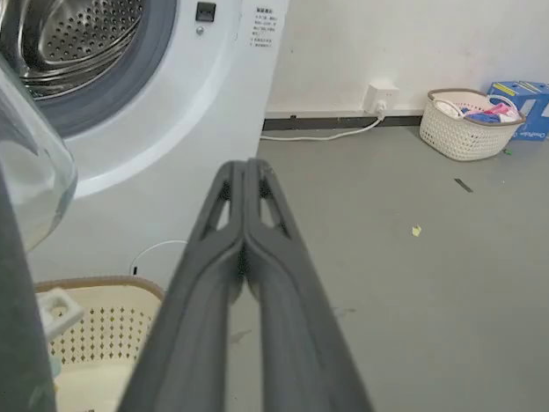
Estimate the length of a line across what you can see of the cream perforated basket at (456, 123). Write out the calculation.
Physical span ≈ 29.3 cm
Edge pixels: (423, 116), (512, 135)
Span in the image = √((512 − 423)² + (135 − 116)²) = 91 px
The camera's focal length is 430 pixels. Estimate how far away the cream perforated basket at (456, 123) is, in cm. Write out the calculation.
Depth = focal length × physical span ÷ span in the image = 430 × 29.3 ÷ 91 = 138.5 cm
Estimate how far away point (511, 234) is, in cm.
105.9
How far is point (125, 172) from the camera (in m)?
0.548
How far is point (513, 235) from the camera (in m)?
1.054
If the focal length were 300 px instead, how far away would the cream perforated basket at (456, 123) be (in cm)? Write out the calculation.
Depth = focal length × physical span ÷ span in the image = 300 × 29.3 ÷ 91 = 96.6 cm
